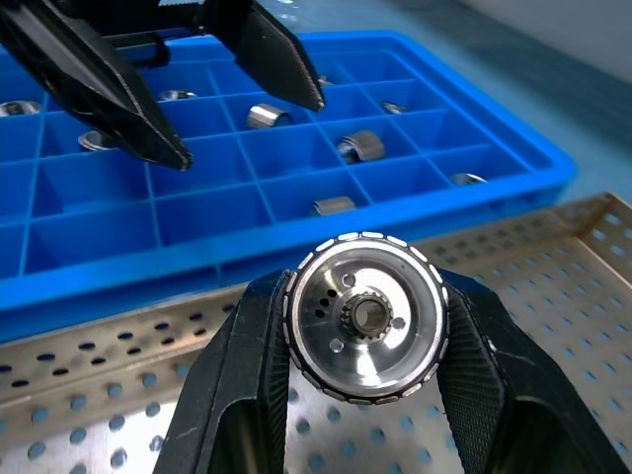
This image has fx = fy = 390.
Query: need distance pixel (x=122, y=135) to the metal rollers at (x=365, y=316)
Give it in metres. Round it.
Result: 0.09 m
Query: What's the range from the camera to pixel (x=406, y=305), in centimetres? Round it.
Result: 8 cm
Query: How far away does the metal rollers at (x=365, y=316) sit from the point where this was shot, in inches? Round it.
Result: 3 in
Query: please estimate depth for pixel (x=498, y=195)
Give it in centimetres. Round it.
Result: 20 cm
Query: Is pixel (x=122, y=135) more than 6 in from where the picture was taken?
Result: No
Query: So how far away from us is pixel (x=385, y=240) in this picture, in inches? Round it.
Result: 3 in
